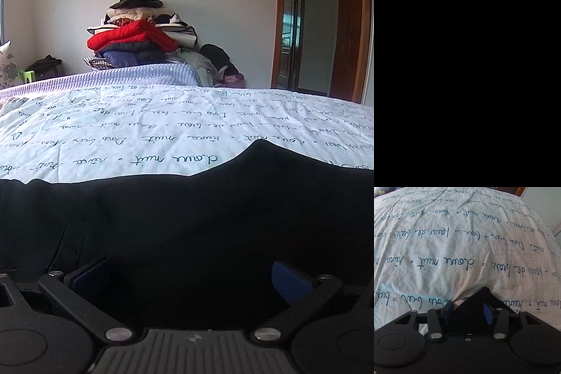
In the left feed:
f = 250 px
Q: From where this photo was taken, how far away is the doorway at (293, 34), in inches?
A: 136.3 in.
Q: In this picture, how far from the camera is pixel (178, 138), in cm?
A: 34.4 cm.
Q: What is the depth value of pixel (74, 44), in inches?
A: 94.7 in.
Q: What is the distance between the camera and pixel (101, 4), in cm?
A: 214.9 cm.
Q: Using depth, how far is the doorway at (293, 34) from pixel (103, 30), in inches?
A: 126.8 in.
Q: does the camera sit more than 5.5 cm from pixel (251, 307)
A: Yes.
